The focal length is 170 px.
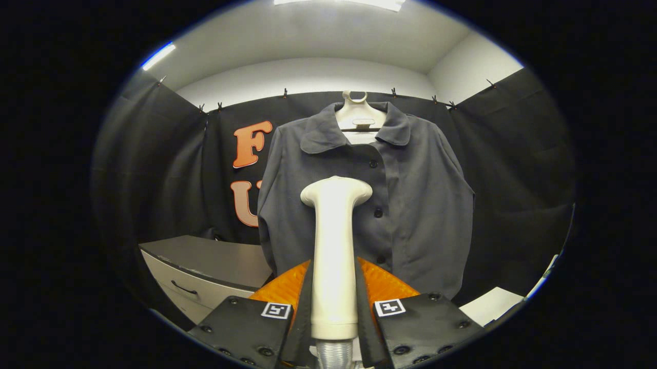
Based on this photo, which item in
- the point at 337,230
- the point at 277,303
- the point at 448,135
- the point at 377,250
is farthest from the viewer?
the point at 448,135

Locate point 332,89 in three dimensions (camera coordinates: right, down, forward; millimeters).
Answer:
(5, -946, 1137)

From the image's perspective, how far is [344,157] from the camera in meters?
0.285

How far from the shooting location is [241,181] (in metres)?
0.900

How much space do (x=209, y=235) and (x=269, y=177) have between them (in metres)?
0.992

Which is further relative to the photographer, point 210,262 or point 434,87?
point 434,87

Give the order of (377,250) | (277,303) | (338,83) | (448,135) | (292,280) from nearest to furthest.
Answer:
(277,303), (292,280), (377,250), (448,135), (338,83)

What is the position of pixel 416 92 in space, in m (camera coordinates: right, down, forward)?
(0.829, -1.114, 1.223)

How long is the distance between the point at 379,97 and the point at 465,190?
1.020m

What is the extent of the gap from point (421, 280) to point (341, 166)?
0.294 m

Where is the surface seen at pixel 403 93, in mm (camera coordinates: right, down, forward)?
(661, -1038, 1202)

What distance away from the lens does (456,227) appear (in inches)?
9.97

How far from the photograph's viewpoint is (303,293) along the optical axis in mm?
86

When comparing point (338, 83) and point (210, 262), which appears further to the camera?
point (338, 83)

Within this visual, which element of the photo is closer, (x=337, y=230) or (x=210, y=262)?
(x=337, y=230)

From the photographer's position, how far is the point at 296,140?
0.309 meters

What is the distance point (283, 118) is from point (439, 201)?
1.017m

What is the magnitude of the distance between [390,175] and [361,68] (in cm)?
165.6

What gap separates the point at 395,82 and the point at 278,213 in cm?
173.0

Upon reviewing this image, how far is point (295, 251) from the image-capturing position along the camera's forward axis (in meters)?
0.261

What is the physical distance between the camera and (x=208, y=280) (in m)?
0.240

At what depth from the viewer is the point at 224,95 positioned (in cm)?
106.4

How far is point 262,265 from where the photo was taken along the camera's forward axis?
1.155ft
